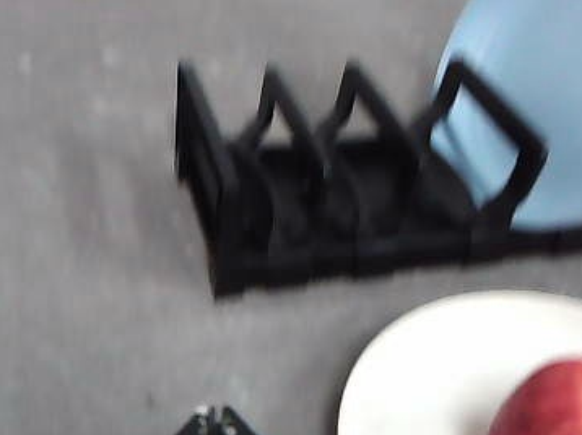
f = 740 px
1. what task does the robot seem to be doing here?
Can't tell for sure, but it may be putting plates into the black rack.
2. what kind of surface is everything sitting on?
A plain, slightly mottled grey surface.
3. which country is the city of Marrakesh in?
Morocco
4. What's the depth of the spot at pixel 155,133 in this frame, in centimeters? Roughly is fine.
50 cm
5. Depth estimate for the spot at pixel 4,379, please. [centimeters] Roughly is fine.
33 cm
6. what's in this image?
A slightly blurry view of a black slotted rack, a light blue rounded item that looks like a plate, and a white plate with a red, apple-like object on it, all on a grey surface.
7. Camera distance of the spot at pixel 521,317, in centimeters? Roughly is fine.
38 cm
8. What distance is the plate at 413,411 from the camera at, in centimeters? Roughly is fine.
34 cm
